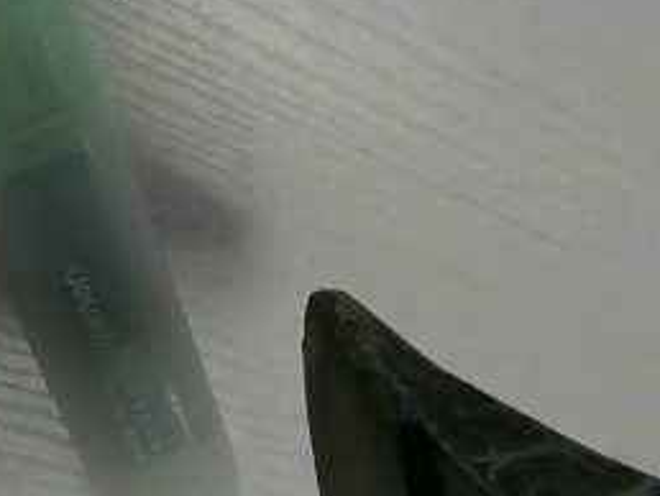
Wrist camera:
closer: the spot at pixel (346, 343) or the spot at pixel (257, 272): the spot at pixel (346, 343)
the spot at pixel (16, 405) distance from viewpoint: 159 mm
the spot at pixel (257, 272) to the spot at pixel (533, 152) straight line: 52 mm
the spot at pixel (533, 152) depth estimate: 180 mm
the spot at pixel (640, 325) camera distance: 205 mm
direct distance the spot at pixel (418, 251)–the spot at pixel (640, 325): 53 mm
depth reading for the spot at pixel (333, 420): 125 mm
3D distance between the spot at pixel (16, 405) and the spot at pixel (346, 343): 66 mm
